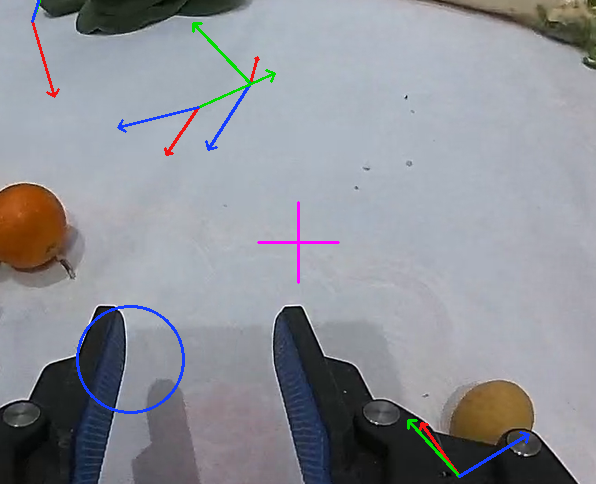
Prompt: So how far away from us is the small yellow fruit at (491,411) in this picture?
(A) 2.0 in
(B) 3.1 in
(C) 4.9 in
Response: C

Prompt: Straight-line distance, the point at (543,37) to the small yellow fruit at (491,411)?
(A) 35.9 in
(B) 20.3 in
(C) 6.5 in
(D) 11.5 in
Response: D

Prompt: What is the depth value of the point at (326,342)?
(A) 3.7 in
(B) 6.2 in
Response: B

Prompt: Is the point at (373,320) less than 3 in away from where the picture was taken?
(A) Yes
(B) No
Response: B

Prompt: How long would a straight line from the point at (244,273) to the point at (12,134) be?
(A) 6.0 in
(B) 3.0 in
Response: A

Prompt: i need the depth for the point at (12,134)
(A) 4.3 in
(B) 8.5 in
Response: B

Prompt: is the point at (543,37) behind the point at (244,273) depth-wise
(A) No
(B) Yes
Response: B

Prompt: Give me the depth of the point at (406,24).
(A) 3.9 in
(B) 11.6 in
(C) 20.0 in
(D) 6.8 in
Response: B

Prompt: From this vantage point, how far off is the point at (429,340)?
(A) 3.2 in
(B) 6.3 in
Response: B

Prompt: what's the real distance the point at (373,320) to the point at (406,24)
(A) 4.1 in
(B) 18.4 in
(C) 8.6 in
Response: C

